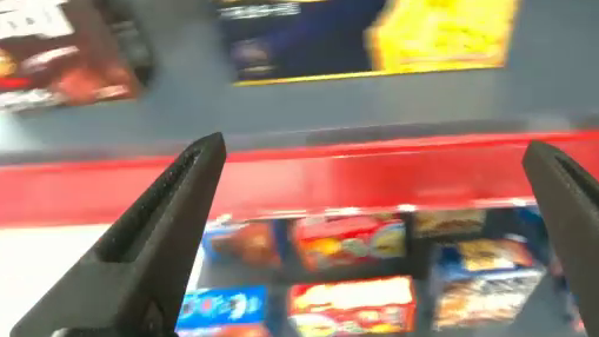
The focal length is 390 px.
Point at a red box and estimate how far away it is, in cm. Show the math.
Position in the image: (352, 308)
Endpoints: (290, 314), (415, 302)
Span in pixels = √((415 − 290)² + (314 − 302)²) = 126 px
Real span ≈ 14.9 cm
Distance = focal length × real span / span in pixels = 390 × 14.9 / 126 = 46.1 cm
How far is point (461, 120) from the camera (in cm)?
21.3
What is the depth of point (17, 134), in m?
0.234
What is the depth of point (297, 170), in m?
0.210
